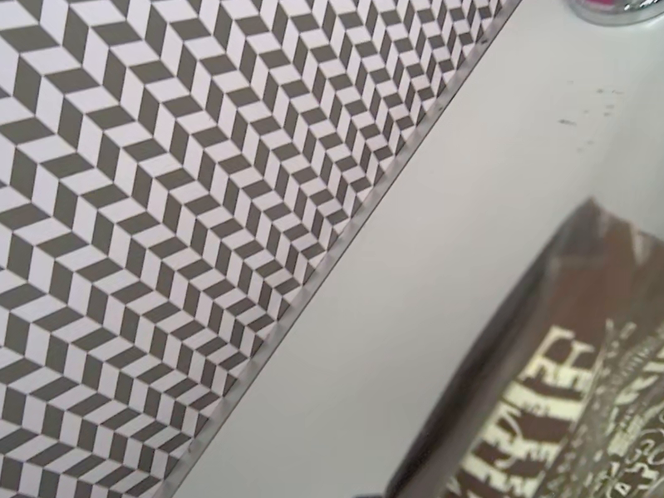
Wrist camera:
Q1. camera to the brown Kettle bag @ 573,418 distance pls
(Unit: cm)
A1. ~10.6 cm

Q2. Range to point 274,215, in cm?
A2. ~62.9 cm

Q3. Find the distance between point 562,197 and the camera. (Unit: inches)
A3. ~22.0 in

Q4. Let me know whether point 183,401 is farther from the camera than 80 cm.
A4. nope

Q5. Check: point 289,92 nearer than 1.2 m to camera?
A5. yep

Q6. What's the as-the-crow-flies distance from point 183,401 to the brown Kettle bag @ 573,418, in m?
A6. ~0.586 m

